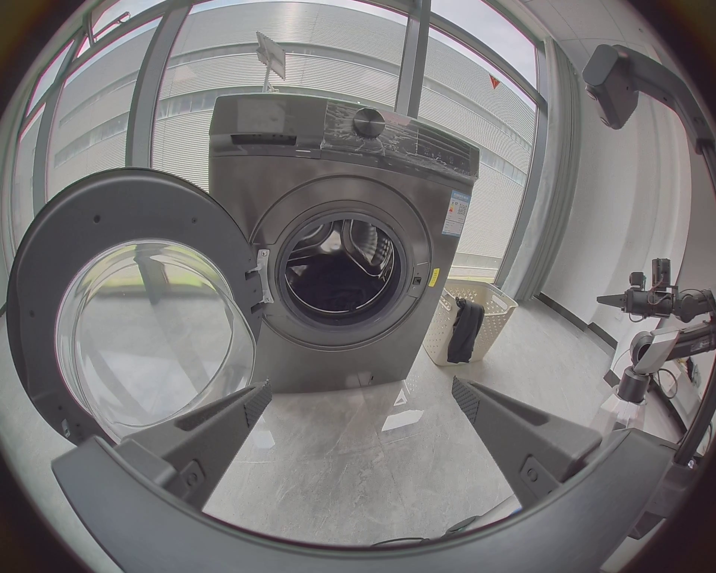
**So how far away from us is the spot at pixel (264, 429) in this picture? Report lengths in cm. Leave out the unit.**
48.9

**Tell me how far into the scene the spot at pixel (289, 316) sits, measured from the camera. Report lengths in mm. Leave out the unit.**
469

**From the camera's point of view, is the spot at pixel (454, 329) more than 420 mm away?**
yes

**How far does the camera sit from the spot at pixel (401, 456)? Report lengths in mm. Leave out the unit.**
473

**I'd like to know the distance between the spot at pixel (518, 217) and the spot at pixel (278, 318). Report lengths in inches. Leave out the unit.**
84.3

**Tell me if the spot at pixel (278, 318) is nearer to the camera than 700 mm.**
yes

